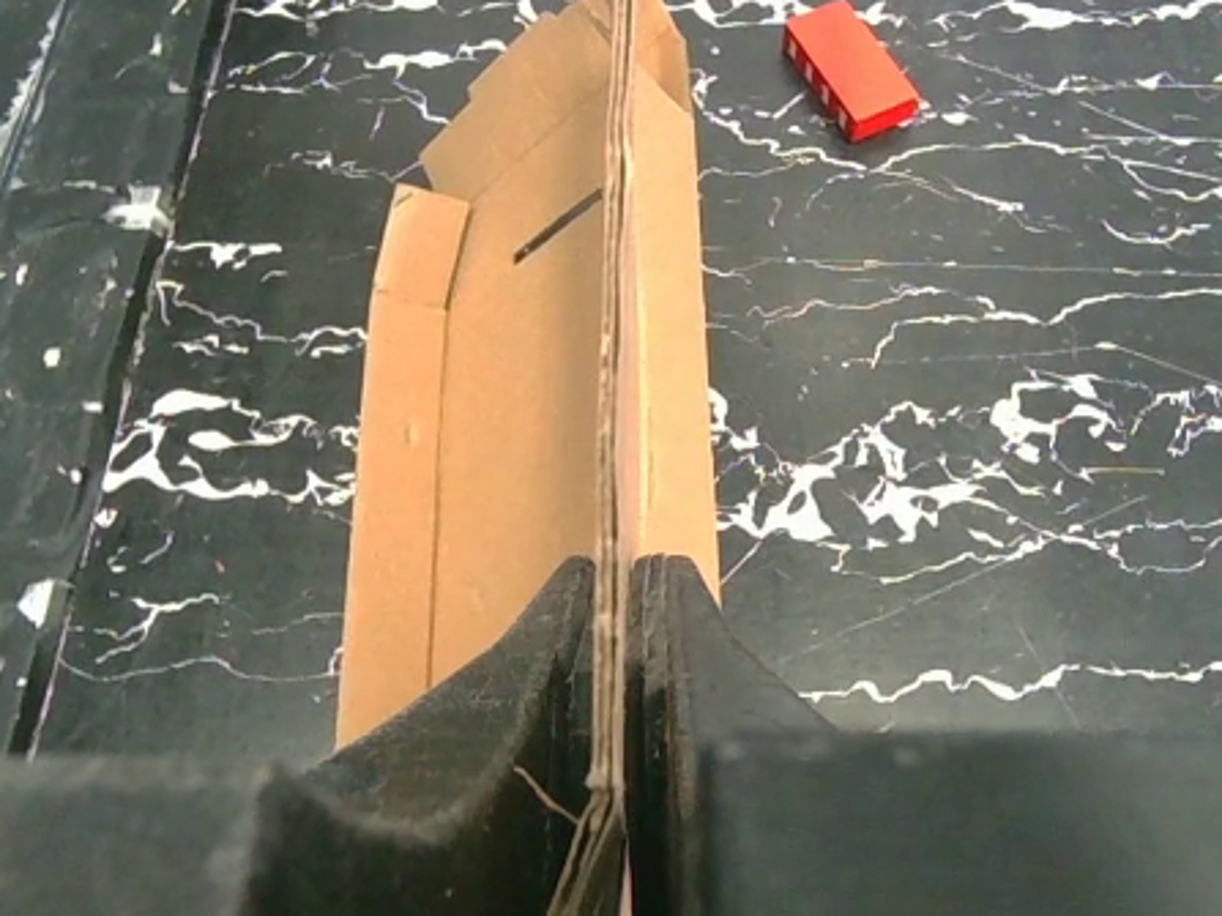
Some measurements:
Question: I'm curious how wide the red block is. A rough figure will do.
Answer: Looks like 3 centimeters.

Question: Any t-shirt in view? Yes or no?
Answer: no

